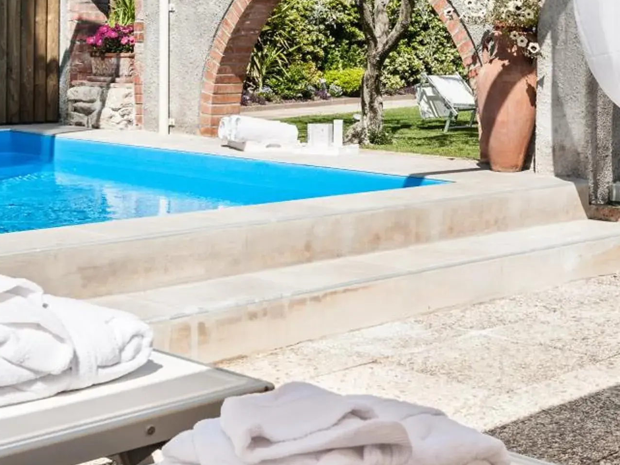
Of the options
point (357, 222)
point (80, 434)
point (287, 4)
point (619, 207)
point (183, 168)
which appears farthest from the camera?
point (287, 4)

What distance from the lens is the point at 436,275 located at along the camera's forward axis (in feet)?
17.4

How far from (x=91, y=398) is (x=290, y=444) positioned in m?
0.97

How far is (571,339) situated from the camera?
475 centimetres

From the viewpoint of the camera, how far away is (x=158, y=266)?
4.94m

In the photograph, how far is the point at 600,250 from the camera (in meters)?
6.12

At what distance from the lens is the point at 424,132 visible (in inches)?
467

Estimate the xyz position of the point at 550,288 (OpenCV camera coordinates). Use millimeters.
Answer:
(1220, 284, 5859)

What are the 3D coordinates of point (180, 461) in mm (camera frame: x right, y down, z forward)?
(-218, 390, 2053)

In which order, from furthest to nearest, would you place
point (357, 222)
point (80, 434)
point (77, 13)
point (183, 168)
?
point (77, 13)
point (183, 168)
point (357, 222)
point (80, 434)

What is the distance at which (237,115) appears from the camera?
9353 mm

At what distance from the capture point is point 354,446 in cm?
189

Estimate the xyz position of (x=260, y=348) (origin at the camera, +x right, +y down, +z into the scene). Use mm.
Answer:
(-189, 453, 4647)

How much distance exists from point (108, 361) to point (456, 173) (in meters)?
4.59

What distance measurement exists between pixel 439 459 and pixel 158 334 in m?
2.48

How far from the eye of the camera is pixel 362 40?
1731 centimetres

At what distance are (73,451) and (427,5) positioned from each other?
14552 millimetres

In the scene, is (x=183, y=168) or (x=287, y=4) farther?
(x=287, y=4)

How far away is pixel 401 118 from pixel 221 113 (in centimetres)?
413

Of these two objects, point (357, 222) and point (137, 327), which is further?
point (357, 222)

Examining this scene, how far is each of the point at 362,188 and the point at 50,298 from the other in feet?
14.8

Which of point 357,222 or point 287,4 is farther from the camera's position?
point 287,4

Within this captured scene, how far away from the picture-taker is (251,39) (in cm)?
974
